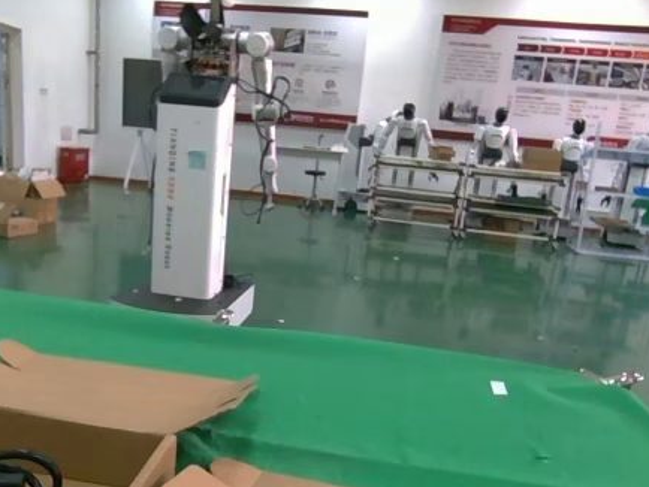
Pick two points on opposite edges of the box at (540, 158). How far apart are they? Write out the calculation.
Physical span ≈ 34.8 cm
Edge pixels: (523, 157), (561, 161)
Span in pixels = √((561 − 523)² + (161 − 157)²) = 38 px
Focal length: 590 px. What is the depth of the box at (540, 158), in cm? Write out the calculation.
Depth = focal length × physical span / span in pixels = 590 × 34.8 / 38 = 540.3 cm
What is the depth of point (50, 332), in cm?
76.3
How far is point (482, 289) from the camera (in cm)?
413.6
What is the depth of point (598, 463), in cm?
53.8
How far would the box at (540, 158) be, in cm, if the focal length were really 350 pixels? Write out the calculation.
Depth = focal length × physical span / span in pixels = 350 × 34.8 / 38 = 320.5 cm
